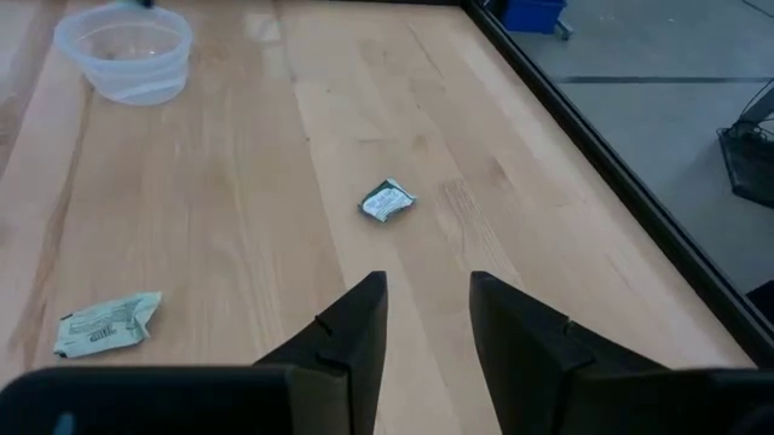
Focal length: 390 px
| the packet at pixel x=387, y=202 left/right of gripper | left |
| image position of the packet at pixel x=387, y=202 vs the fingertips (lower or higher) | higher |
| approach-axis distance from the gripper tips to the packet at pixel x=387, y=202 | 227 millimetres |
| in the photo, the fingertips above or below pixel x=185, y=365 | above |
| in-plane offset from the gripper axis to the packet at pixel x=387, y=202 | left: 14 millimetres, down: 50 millimetres |
